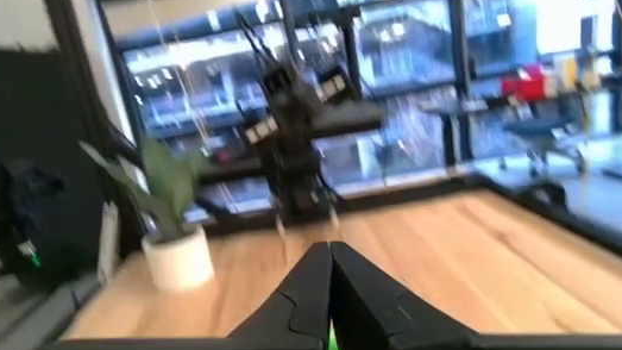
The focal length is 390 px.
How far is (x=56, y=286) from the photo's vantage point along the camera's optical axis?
70.2 cm

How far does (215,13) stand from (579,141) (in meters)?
3.467

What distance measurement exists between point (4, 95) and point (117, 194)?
2.237 metres

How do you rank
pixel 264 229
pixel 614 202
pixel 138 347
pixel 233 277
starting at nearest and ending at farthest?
1. pixel 138 347
2. pixel 233 277
3. pixel 264 229
4. pixel 614 202

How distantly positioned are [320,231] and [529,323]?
1.366 feet

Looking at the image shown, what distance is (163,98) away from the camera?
133.61 inches

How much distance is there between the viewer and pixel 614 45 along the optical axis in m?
3.528

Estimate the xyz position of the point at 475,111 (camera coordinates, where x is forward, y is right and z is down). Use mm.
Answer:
(2499, 1035, -399)

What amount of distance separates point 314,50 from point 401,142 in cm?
116.0

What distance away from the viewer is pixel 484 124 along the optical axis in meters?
3.629

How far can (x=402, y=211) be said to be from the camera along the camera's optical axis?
794 mm

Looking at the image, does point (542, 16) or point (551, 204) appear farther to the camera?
point (542, 16)

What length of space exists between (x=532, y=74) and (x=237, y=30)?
226.0cm

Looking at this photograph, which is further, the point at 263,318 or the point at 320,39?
the point at 320,39

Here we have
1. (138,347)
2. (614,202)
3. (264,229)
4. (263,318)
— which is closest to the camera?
(138,347)

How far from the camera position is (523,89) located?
8.242 feet

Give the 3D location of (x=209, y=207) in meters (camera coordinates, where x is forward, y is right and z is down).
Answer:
(0.832, -0.222, 0.072)

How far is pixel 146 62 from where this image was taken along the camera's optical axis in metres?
3.318

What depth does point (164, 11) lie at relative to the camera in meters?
3.232

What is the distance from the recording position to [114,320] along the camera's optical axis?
541mm

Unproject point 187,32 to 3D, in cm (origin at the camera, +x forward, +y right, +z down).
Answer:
(328.8, -106.0, -121.2)

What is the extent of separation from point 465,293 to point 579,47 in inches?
161.06
